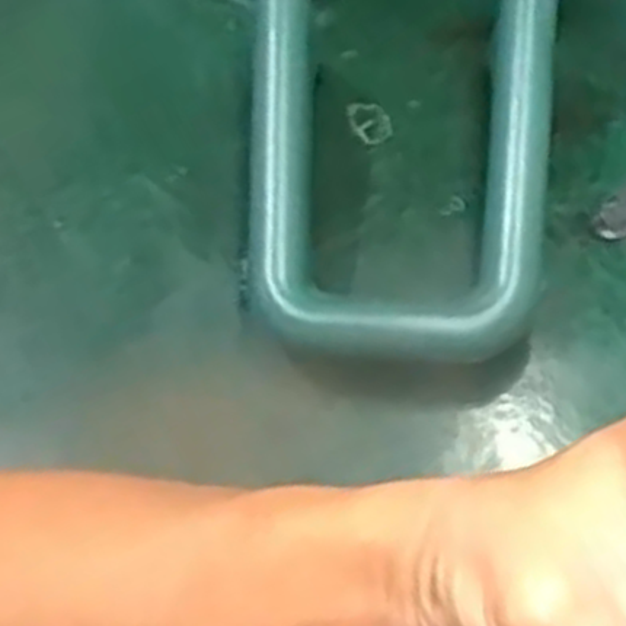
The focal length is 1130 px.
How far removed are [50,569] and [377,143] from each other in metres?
0.234

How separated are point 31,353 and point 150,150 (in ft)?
0.325

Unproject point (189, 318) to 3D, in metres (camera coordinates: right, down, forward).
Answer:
(-0.048, 0.002, 0.446)

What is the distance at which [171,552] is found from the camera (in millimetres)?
331

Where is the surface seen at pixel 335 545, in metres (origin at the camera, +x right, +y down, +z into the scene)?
(0.007, 0.065, 0.326)

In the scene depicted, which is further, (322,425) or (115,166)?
(115,166)

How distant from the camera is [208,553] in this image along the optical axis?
0.330 m

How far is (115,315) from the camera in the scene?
1.488ft

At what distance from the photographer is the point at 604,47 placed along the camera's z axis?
49.3 centimetres

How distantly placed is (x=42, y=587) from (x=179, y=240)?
0.172m

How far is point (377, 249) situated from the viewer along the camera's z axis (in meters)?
0.459

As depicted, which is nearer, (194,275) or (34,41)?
(194,275)

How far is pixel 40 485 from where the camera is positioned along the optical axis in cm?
34.6

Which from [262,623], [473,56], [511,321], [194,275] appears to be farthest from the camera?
[473,56]

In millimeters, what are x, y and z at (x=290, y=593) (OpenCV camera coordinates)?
(-6, 78, 328)

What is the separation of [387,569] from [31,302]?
208mm

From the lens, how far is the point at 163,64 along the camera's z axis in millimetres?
506

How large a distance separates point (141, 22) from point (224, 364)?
0.590ft

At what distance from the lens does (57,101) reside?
504 millimetres

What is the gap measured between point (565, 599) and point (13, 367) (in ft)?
0.831

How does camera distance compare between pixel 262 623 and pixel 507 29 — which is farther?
pixel 507 29

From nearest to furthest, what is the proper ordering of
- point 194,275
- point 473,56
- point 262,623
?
point 262,623 → point 194,275 → point 473,56

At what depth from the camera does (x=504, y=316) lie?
405 millimetres
